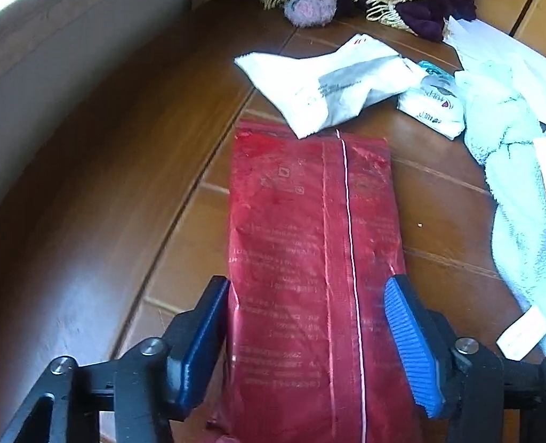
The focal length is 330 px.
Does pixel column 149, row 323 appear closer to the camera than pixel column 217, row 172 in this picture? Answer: yep
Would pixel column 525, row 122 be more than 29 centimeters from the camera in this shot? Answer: nope
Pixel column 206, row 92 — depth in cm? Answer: ~20.2 centimeters
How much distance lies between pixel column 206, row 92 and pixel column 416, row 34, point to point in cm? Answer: ~27.3 centimeters
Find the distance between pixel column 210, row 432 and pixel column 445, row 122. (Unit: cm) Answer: ~22.7 centimeters
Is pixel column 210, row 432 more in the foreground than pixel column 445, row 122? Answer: yep
